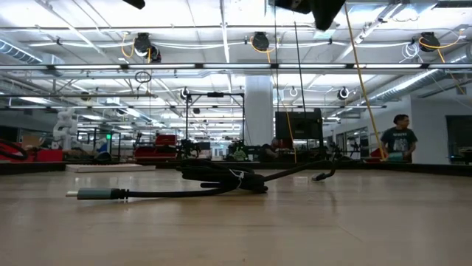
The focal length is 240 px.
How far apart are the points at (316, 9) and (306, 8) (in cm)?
11.0
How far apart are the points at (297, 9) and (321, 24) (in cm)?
11.5
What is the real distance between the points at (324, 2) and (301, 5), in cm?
11.8
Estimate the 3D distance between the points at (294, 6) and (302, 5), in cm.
1.4
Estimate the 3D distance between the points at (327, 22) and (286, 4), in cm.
11.9
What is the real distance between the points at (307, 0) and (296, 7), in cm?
2.1
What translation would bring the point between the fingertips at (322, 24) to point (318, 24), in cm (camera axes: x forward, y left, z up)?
0.0, 0.4, 0.1
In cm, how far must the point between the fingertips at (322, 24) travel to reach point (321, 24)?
0.4
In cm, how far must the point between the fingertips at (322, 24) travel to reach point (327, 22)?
0.5
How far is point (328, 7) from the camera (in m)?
0.252
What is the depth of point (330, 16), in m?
0.254
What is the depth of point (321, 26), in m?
0.260
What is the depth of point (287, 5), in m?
0.350
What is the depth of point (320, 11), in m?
0.254
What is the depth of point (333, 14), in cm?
25.4
